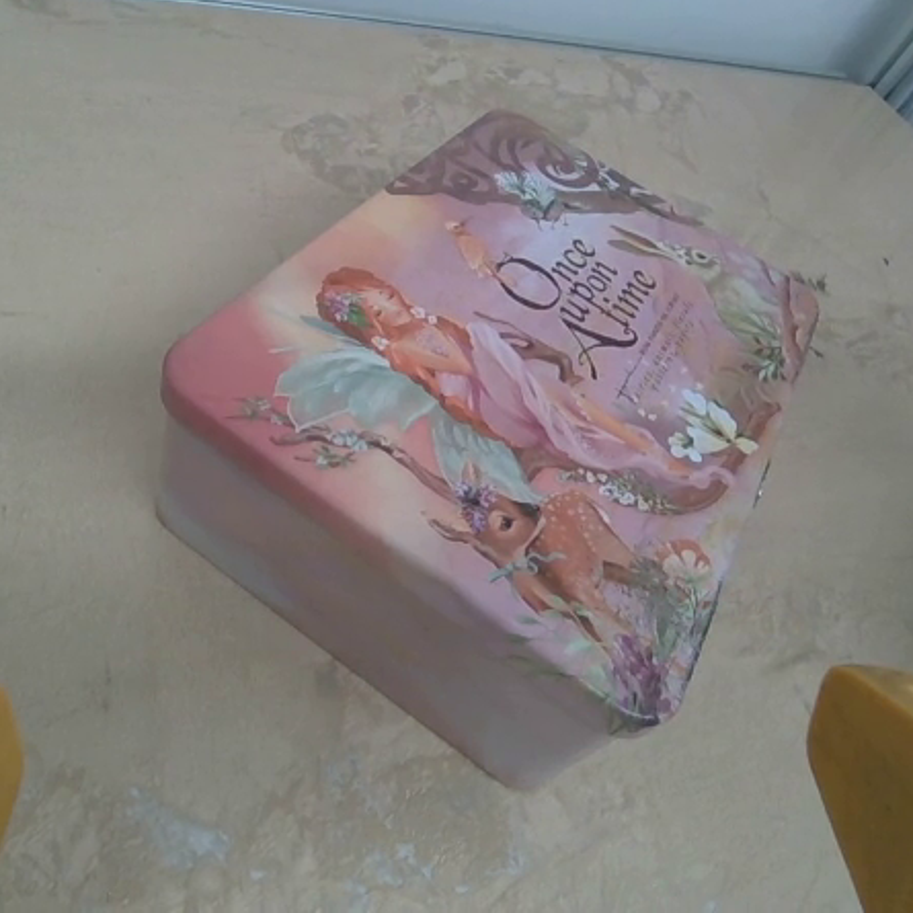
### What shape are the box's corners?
rounded

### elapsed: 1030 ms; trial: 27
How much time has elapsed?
1030 ms

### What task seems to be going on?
Possibly reaching to grasp a box

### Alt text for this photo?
Pink fairy-themed box on a worn surface

### I'm curious how wide the pink tin near (509,442) is. Reply in plain English.
Edge to edge, the pink tin near (509,442) spans 178 mm.

